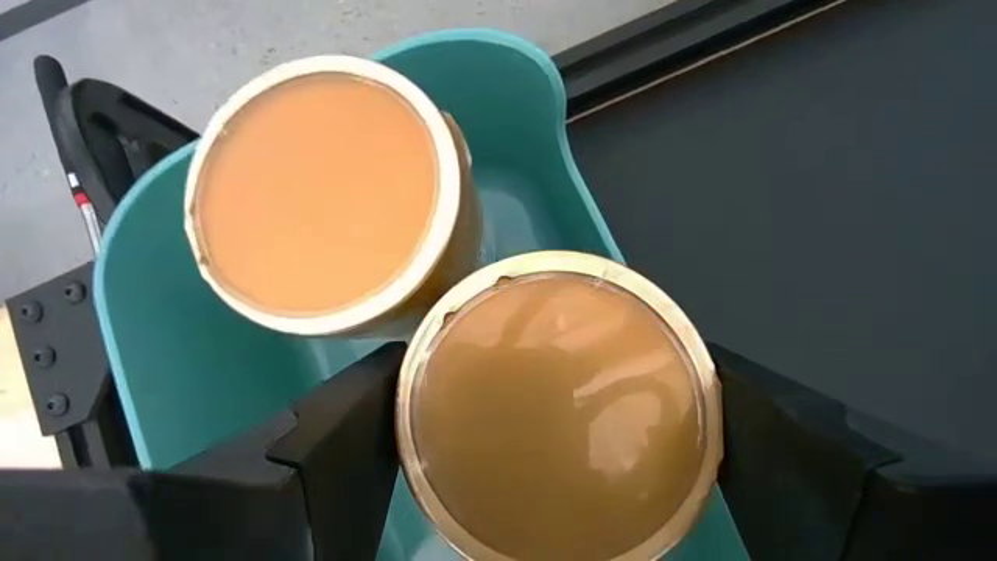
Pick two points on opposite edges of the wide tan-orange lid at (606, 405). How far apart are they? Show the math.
Physical span ≈ 5.8 cm
Opposite edges: (396, 405), (722, 405)
Apparent span = 722 - 396 = 326 px
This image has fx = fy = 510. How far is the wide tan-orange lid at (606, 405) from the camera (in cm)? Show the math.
Distance = focal length * physical span / apparent span = 510 * 5.8 / 326 = 9.1 cm
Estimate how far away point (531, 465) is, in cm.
8.8
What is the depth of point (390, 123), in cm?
9.8
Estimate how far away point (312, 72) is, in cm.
10.1
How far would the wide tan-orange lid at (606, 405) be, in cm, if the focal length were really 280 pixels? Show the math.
Distance = focal length * physical span / apparent span = 280 * 5.8 / 326 = 5.0 cm
